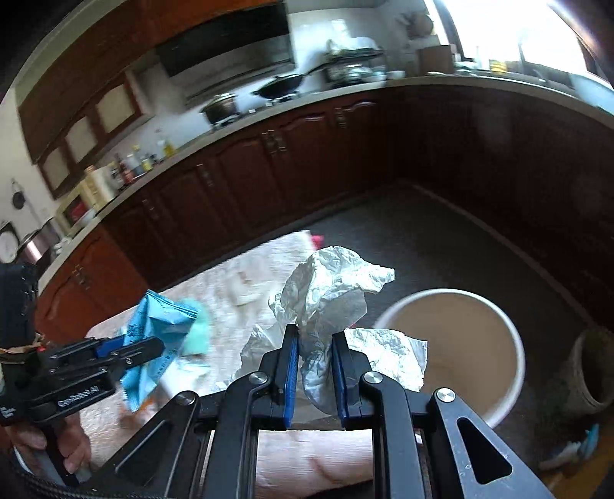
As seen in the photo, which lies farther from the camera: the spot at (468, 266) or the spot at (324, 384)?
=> the spot at (468, 266)
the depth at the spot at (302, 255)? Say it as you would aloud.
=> forty-three centimetres
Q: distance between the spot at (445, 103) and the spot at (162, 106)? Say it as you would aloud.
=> one hundred eighty-six centimetres
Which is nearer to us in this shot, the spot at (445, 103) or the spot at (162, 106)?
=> the spot at (445, 103)
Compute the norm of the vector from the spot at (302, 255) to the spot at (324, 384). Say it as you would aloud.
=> thirty-four centimetres
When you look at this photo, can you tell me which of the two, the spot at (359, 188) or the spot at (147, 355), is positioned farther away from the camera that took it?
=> the spot at (359, 188)
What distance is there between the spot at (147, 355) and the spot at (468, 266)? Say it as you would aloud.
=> one hundred seventeen centimetres
